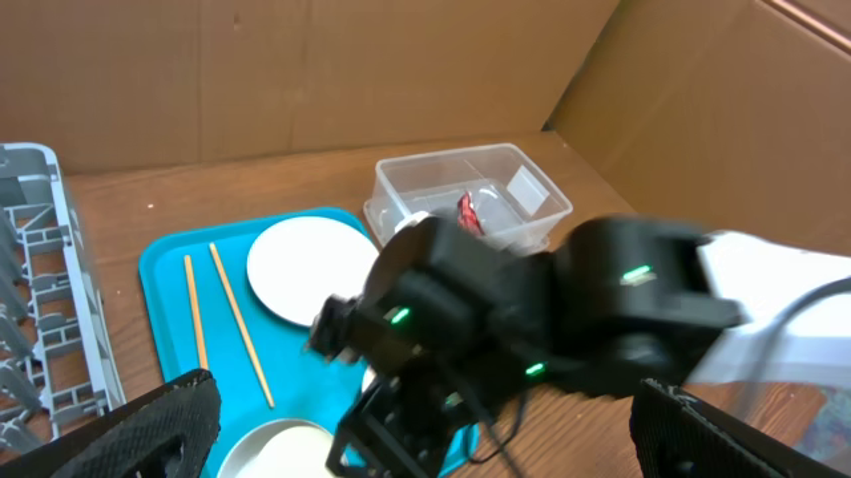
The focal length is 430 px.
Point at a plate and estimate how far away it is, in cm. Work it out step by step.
Pixel: (311, 254)
Opposite edges: (257, 297), (359, 232)
Size in pixels = sqrt((359 - 257)^2 + (297 - 232)^2) = 121 px
Real size: about 17.7 cm
Depth = focal length * real size / size in pixels = 430 * 17.7 / 121 = 62.9 cm
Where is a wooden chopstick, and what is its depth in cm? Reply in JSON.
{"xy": [214, 251], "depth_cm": 57.8}
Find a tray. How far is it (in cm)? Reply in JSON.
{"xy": [314, 387], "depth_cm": 50.5}
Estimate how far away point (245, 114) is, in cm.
65.8
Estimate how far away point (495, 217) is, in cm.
81.9
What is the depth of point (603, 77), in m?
1.001
